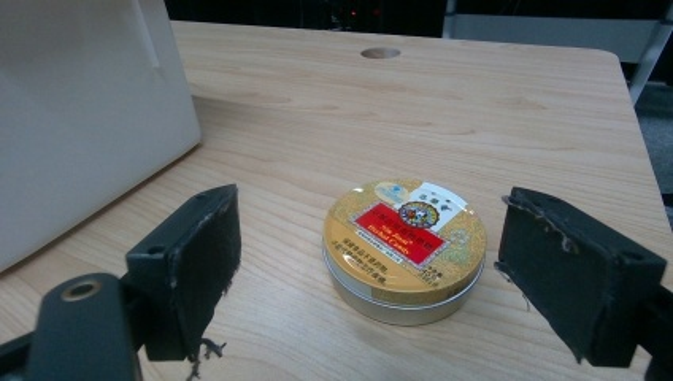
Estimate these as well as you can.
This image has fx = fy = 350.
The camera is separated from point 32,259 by 182 mm.
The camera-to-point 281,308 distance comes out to 151 mm.
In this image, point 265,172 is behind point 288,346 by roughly 99 mm.
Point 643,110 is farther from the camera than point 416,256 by 1245 mm.
